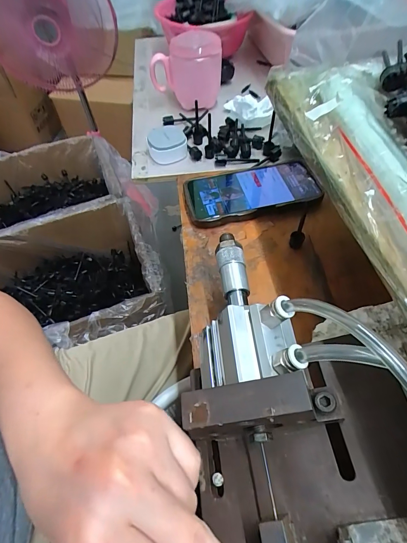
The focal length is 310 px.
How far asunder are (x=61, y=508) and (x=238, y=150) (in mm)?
433

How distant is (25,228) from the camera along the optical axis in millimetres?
740

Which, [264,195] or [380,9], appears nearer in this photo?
[380,9]

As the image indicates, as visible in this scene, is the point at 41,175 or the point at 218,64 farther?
the point at 41,175

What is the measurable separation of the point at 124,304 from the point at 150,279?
76mm

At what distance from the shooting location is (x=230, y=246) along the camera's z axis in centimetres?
26.0

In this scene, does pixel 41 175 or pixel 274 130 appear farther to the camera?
pixel 41 175

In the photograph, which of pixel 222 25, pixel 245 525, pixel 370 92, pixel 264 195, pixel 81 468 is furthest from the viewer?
pixel 222 25

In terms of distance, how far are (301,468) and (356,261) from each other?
0.679 ft

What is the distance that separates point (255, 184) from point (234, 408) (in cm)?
29.8

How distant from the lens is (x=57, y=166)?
3.196 feet

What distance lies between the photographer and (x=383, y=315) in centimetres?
24.2

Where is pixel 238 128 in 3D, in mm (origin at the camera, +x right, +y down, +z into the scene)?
(54, -217, 468)

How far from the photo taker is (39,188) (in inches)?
38.07

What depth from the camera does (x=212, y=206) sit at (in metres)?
0.371

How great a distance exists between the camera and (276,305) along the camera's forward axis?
0.190 m

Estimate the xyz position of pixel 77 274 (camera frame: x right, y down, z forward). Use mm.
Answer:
(-342, 8, 837)

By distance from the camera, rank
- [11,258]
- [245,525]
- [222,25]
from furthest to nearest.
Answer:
[11,258] → [222,25] → [245,525]

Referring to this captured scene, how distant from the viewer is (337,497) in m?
0.187

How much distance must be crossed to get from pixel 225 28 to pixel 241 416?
0.645 m

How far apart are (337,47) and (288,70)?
7.6cm

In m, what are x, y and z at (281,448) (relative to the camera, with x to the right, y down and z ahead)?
(0.052, 0.119, 0.208)

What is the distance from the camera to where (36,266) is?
0.816 m
